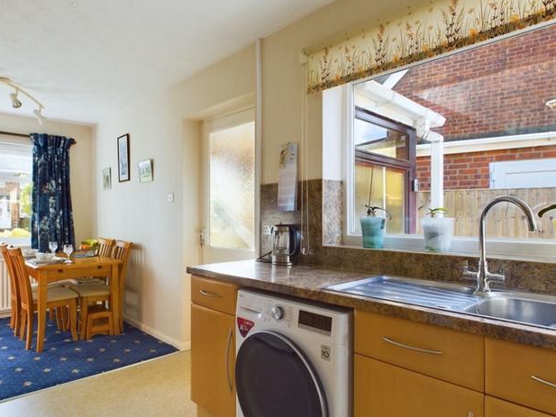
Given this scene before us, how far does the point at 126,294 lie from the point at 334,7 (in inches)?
132

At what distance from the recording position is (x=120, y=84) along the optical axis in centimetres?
333

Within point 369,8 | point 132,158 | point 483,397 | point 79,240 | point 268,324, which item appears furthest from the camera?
point 79,240

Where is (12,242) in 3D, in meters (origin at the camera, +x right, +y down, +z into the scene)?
(-3.15, 0.41, 4.21)

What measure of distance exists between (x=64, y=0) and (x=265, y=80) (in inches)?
48.8

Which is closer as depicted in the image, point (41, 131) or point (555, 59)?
point (555, 59)

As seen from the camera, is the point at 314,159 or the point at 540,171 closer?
the point at 540,171

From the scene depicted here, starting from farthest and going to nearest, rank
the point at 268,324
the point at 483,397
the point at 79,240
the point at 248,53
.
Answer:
the point at 79,240, the point at 248,53, the point at 268,324, the point at 483,397

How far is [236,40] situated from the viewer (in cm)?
263

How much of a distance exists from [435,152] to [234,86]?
147 cm

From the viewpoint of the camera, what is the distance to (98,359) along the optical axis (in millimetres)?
2942

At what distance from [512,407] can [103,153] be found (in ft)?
15.1

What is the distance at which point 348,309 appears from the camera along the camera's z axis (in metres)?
1.48

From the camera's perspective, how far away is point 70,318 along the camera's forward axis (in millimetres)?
3357

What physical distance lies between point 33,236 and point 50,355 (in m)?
1.83

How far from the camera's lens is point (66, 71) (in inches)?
117

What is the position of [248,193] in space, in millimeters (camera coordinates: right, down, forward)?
(-251, -113, 2963)

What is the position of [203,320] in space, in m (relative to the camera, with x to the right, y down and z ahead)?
(-0.42, 0.60, 2.03)

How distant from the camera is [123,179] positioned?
161 inches

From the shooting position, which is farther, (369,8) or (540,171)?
(369,8)

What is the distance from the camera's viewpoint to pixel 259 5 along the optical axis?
2205 millimetres

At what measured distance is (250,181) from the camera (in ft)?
9.68

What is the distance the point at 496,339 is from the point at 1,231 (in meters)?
4.90
